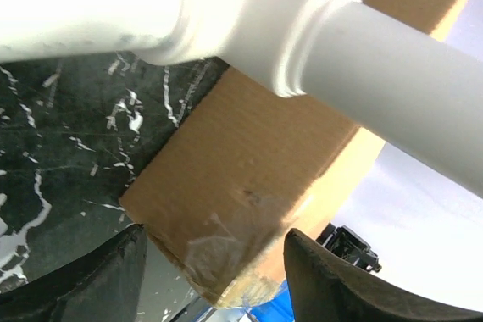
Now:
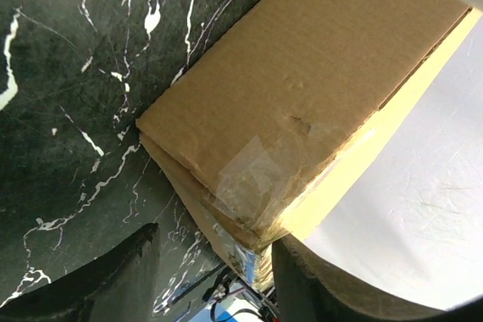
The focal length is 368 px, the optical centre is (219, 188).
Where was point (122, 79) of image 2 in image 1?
[124, 164]
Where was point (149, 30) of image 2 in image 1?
[136, 129]
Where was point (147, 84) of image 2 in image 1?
[146, 156]
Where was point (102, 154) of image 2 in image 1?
[125, 209]
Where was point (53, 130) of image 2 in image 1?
[82, 213]
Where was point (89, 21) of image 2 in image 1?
[87, 149]
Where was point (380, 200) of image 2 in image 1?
hidden
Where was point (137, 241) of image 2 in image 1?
on the gripper
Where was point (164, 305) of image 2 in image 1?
hidden
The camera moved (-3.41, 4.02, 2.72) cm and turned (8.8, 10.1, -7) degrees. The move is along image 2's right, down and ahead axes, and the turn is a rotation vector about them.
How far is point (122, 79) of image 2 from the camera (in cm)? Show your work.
Match in image 1: (124, 164)
Lens distortion: small
Without the rotation = (124, 164) rotated by (-8.8, -10.1, 7) degrees = (51, 205)
Parallax in y = 205 - 79 = 126 px
Pixels from centre = 205 - 188 = 17 px
Depth = (focal length * move down - pixels from centre * move ahead) / parallax = (368 * 4.02 - 17 * 2.72) / 126 = (1479.36 - 46.24) / 126 = 1433.12 / 126 = 11.4 cm
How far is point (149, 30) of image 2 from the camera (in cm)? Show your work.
Match in image 1: (136, 129)
Lens distortion: small
Without the rotation = (136, 129) rotated by (-8.8, -10.1, 7) degrees = (71, 170)
Parallax in y = 170 - 30 = 140 px
Pixels from centre = 170 - 188 = -18 px
Depth = (focal length * move down - pixels from centre * move ahead) / parallax = (368 * 4.02 - (-18) * 2.72) / 140 = (1479.36 - (-48.96)) / 140 = 1528.32 / 140 = 10.9 cm
